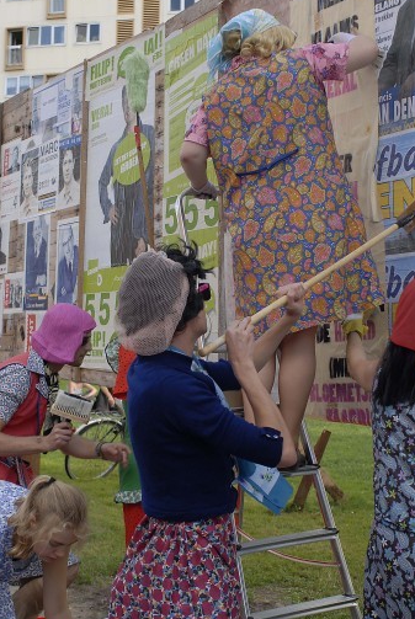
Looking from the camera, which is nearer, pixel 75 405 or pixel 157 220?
pixel 75 405

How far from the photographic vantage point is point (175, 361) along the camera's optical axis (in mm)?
2613

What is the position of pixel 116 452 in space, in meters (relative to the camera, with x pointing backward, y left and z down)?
(-3.75, 0.36, 0.56)

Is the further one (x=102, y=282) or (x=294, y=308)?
(x=102, y=282)

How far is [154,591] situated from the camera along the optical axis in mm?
2581

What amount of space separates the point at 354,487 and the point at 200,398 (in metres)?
6.67

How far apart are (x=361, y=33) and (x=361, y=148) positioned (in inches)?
19.3

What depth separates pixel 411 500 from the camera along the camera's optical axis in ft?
8.53

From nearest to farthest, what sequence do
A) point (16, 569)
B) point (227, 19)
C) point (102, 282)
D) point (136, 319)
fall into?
point (136, 319) < point (16, 569) < point (227, 19) < point (102, 282)

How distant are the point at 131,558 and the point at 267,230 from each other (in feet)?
4.39

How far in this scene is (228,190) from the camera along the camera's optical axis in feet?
12.1

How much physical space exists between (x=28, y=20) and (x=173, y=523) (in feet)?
123

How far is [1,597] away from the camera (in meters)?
3.11

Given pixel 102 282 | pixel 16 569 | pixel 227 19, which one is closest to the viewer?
pixel 16 569

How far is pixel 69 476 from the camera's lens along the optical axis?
33.8 feet

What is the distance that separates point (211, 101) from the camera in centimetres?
366

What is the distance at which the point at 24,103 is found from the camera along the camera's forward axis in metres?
8.33

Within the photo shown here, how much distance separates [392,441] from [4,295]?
20.8ft

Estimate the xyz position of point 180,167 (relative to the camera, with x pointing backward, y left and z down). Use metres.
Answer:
(-5.73, 0.16, -0.84)

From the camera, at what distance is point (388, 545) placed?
2.65 m

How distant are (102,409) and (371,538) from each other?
9684 millimetres

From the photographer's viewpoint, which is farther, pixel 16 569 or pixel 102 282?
pixel 102 282

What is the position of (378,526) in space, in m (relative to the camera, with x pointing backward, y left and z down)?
(-2.71, -0.48, 0.61)
